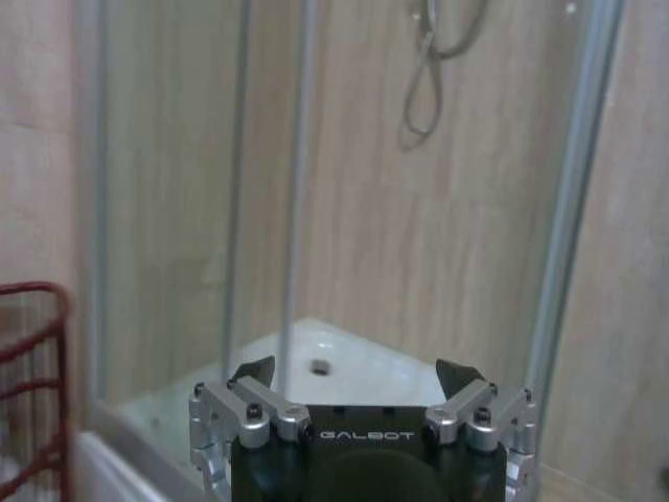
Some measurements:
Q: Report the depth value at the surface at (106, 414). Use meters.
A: 0.717 m
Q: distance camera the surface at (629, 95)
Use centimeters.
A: 93.4 cm
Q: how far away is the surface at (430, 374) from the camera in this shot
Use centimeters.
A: 118.0 cm
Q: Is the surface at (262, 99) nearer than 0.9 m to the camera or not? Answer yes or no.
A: yes
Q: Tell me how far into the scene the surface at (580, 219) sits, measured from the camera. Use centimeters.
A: 67.4 cm
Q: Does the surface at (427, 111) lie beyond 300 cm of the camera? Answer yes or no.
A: no
